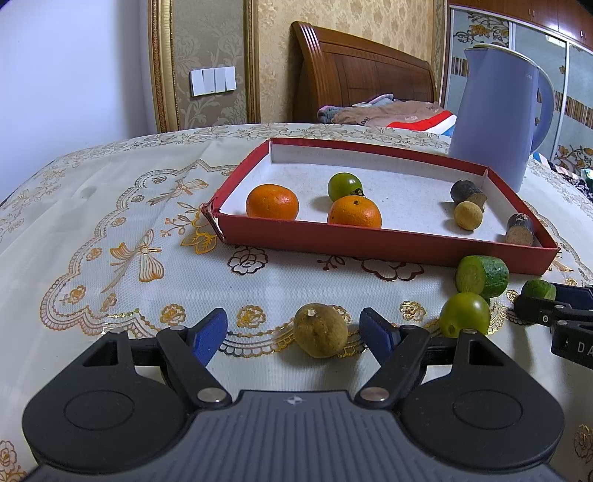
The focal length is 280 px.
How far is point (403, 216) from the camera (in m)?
0.263
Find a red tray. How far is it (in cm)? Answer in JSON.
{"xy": [386, 243], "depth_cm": 19.7}
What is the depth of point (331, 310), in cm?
14.5
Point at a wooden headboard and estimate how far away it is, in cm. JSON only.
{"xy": [363, 74], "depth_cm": 126.0}
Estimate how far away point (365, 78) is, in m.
1.274
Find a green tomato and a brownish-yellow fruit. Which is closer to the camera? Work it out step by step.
Green tomato: pixel (345, 186), depth ≈ 25.7 cm
Brownish-yellow fruit: pixel (321, 330), depth ≈ 13.6 cm
Compare the depths: 13.6 < 25.7
Answer: brownish-yellow fruit
